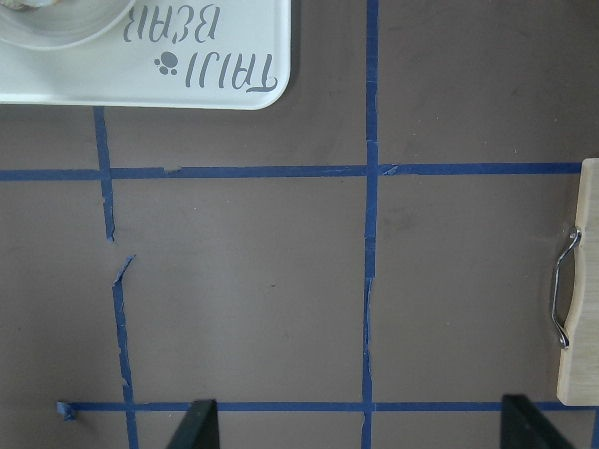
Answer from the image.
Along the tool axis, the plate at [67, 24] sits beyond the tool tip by 0.264 m.
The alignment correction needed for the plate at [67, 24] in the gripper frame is 0.232 m to the left and 0.216 m up.
